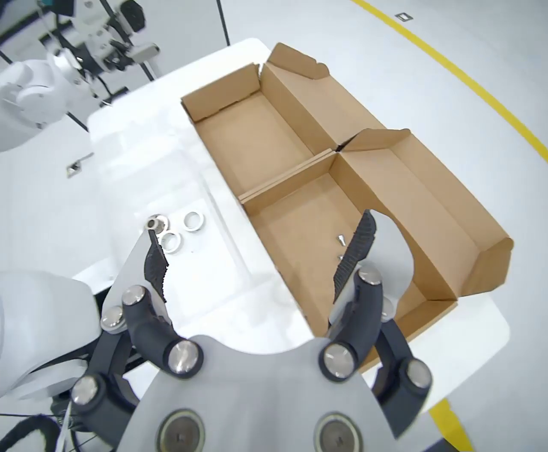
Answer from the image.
Prompt: Need depth of the surface at (x=352, y=430) from the camera. Reply in plain English.
Response: 1.7 in or so.

Prompt: Tell me how far it is between the surface at (x=344, y=11) and the surface at (x=352, y=430). Reply in plain English.
Response: Best guess: 108.1 in.

Prompt: In three-dimensional space, how far apart are the surface at (x=327, y=23) and the surface at (x=355, y=315)? Reply in plain English.
Response: That's roughly 99.5 in.

Prompt: From where the camera is, is the surface at (x=375, y=76) the more distant one compared to the surface at (x=327, y=23)?
Response: No

Prompt: How far off is the surface at (x=355, y=315) from whoever took this picture? Reply in plain English.
Response: That's 2.7 in.

Prompt: Is the surface at (x=380, y=254) nearer the camera than the surface at (x=181, y=155), or is it the reverse? Reply in plain English.
Response: The closer one is the surface at (x=380, y=254).

